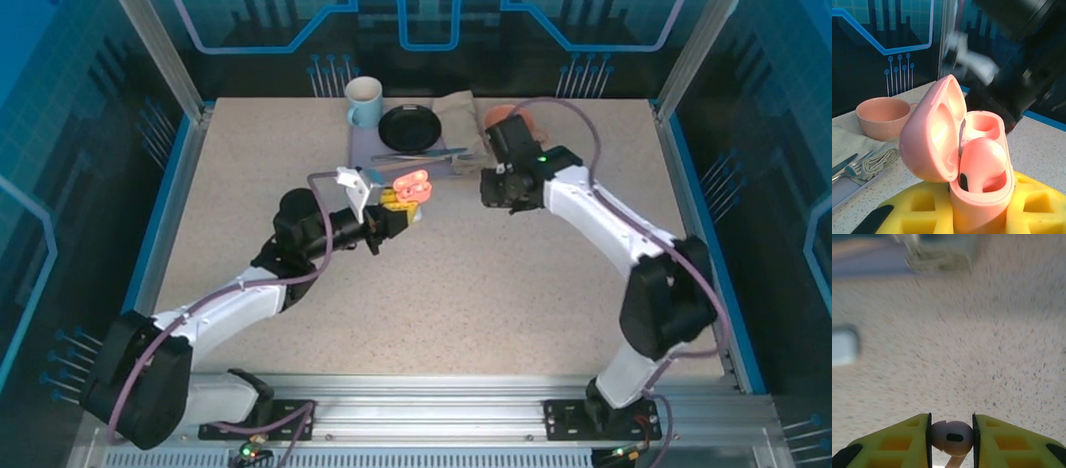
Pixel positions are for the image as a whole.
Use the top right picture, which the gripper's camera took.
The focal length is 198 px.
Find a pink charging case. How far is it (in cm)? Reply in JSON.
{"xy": [932, 138], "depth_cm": 6.2}
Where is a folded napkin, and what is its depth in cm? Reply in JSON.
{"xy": [845, 143], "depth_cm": 40.9}
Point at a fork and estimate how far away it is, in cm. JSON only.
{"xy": [850, 171], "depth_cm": 35.3}
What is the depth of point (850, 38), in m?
0.49
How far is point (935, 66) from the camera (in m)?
0.83
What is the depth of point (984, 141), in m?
0.07
